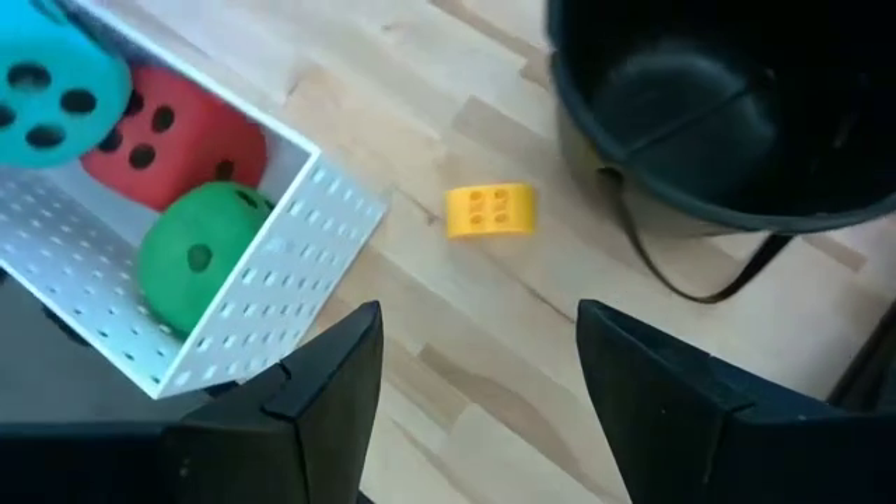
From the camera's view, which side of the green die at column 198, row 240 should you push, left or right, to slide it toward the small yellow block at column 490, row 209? Left
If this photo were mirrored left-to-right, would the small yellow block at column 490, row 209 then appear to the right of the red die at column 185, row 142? No
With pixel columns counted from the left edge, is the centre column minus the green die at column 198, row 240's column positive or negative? Positive
